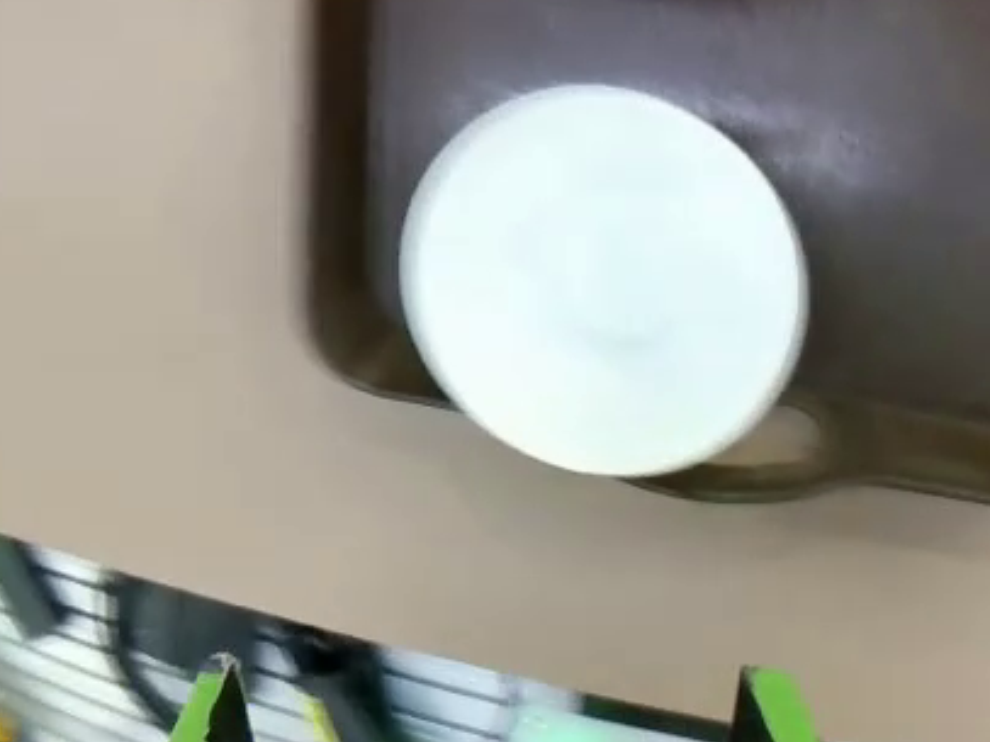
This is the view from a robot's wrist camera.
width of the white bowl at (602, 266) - 0.12 meters.
